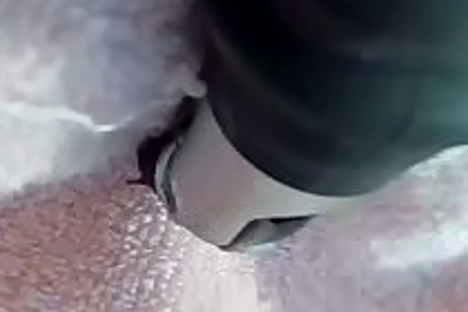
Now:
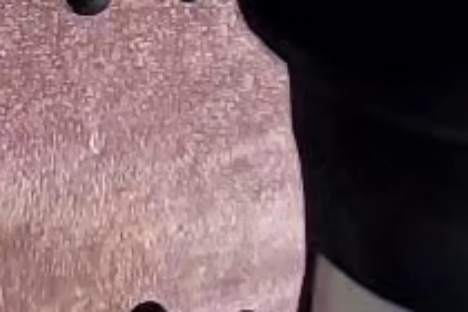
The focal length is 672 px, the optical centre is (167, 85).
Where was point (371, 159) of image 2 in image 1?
on the gripper
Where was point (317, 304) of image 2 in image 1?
on the gripper
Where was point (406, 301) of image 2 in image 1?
on the gripper
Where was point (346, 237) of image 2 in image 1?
on the gripper
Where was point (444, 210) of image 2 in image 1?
on the gripper
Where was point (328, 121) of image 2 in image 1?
on the gripper
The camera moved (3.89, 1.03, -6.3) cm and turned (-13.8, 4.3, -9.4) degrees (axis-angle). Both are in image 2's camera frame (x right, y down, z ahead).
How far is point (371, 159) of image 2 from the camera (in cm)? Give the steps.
In image 1: it moves with the camera, so can't triangulate
Depth ≈ 5.8 cm
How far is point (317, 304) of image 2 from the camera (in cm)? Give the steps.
In image 1: it moves with the camera, so can't triangulate
Depth ≈ 7.6 cm
